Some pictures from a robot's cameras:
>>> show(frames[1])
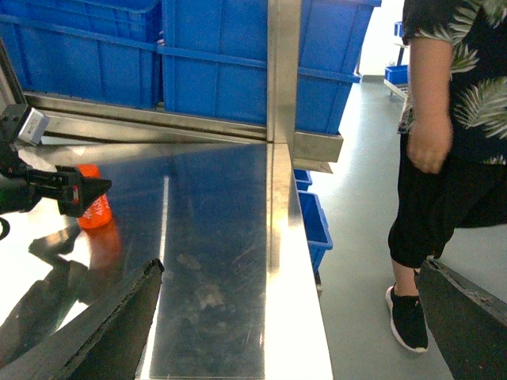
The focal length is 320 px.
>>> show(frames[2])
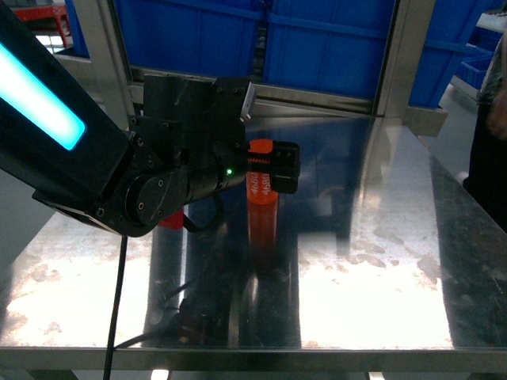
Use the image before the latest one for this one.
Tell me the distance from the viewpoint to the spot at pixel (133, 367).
Approximately 8.8 cm.
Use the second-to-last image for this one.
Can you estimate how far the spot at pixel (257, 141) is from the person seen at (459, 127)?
Approximately 47.6 cm.
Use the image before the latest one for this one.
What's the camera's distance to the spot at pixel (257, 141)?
Approximately 77.5 cm.
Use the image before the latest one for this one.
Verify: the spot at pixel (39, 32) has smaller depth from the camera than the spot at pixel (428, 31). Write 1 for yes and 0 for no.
0
